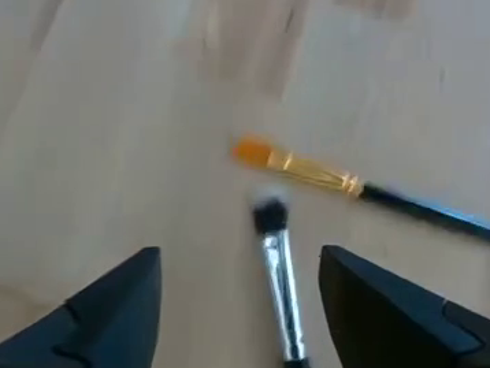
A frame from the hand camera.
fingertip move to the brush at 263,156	right: 0.3 inches; up: 0.5 inches; forward: 2.3 inches
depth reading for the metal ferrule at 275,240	6.0 inches
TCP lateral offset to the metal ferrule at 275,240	right: 0.5 inches
